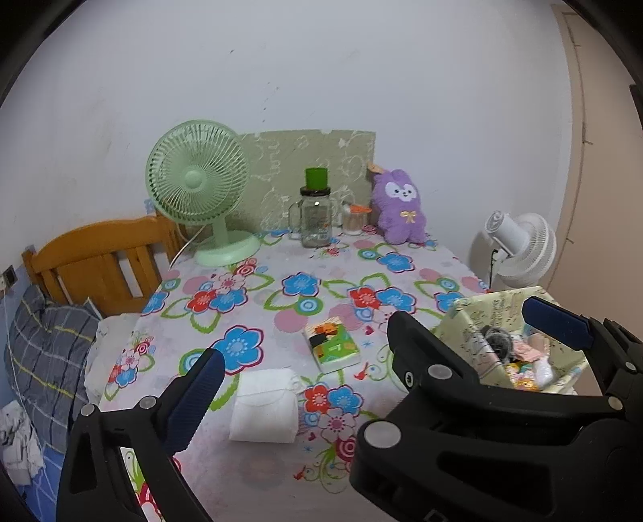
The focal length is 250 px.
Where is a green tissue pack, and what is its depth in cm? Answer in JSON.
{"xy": [331, 346], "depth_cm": 30.4}
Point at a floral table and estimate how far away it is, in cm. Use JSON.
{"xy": [257, 473], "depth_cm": 18.5}
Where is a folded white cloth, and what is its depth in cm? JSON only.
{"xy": [265, 406], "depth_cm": 24.2}
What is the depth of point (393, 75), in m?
0.49
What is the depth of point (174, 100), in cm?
43.6
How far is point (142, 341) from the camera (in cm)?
32.4
